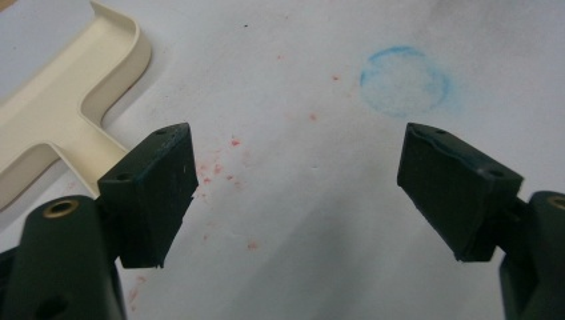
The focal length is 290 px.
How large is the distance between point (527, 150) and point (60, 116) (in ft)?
0.925

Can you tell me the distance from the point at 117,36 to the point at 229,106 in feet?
0.448

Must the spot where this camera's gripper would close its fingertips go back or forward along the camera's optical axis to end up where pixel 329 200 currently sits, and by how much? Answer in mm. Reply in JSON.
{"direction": "forward", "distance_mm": 29}

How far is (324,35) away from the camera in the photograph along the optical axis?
7.33 inches

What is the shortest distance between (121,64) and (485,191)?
0.680ft

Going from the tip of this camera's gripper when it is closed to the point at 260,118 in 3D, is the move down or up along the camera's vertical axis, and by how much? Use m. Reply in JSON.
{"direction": "up", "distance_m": 0.020}

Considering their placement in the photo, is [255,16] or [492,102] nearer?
[492,102]

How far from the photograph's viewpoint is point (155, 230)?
0.077 meters

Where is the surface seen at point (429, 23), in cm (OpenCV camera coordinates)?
(8.8, -8.2, 17.2)

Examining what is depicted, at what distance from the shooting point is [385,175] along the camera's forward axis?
13.7cm

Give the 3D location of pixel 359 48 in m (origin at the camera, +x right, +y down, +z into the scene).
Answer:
(0.046, -0.068, 0.175)

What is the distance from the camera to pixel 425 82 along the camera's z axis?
0.507 ft

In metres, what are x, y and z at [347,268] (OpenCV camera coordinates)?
(0.027, 0.046, 0.122)

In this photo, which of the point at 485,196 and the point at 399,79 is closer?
the point at 485,196

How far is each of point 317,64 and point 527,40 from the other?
0.364 feet

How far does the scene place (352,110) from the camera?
0.514 ft

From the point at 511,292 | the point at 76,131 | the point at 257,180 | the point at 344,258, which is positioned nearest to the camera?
the point at 511,292

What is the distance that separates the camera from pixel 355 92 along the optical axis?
0.161 m

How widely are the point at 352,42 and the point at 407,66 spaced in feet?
0.123

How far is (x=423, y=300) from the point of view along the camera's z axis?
0.112m

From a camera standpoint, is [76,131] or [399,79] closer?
[399,79]

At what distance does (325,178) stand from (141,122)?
12.6 cm

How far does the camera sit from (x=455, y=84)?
150mm

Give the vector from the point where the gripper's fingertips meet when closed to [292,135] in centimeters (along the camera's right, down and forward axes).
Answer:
(0.1, -0.9, 5.0)

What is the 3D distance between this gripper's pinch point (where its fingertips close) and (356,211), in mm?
47

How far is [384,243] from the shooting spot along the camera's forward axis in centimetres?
12.4

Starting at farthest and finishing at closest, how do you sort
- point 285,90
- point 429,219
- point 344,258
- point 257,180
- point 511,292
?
point 285,90 → point 257,180 → point 344,258 → point 429,219 → point 511,292
